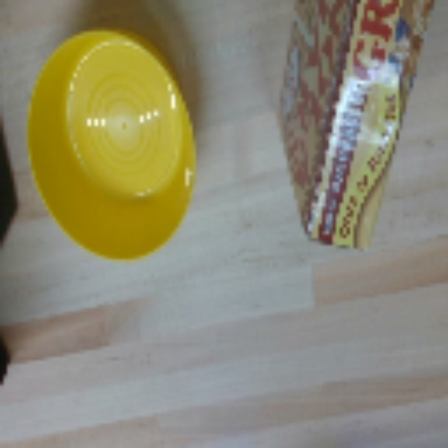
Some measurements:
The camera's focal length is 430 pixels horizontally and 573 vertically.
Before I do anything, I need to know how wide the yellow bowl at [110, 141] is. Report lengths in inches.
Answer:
Around 4.9 inches across.
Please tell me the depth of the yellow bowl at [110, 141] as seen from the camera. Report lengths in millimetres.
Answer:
Somewhere near 353 millimetres.
